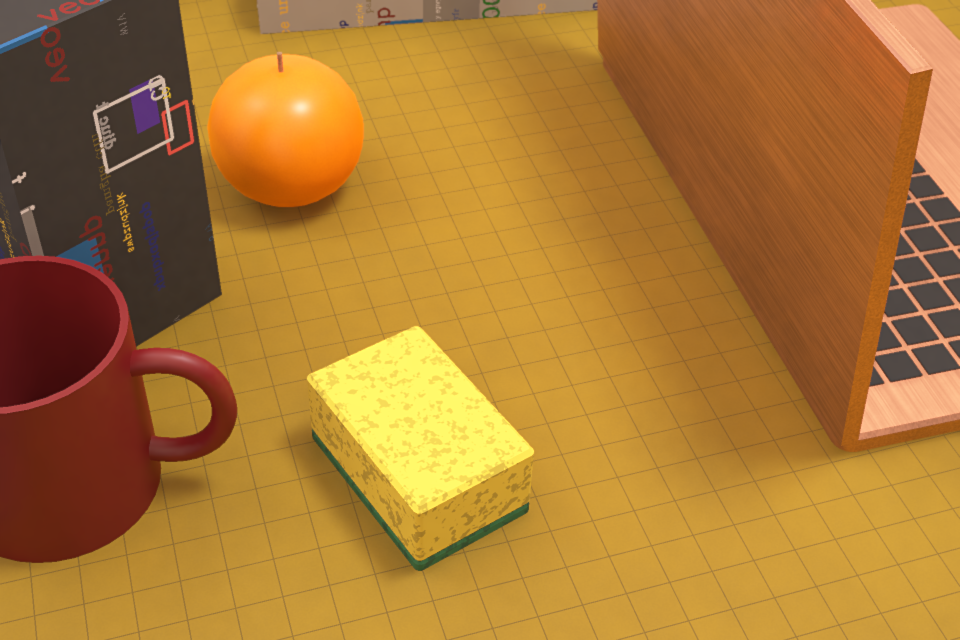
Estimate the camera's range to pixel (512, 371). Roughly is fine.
Roughly 61 cm.
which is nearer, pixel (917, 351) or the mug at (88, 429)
The mug at (88, 429) is in front.
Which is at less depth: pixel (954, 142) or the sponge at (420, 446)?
The sponge at (420, 446).
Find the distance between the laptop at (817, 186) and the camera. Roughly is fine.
Looks like 52 cm.
